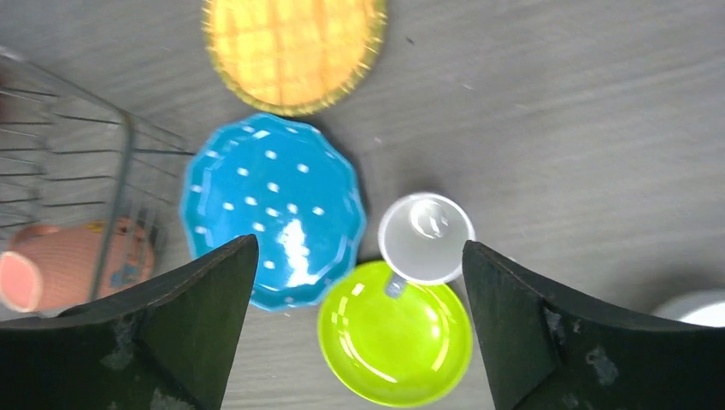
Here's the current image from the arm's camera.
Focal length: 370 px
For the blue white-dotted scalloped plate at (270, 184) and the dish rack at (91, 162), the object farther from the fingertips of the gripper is the dish rack.
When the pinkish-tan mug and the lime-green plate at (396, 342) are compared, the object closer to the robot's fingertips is the lime-green plate.
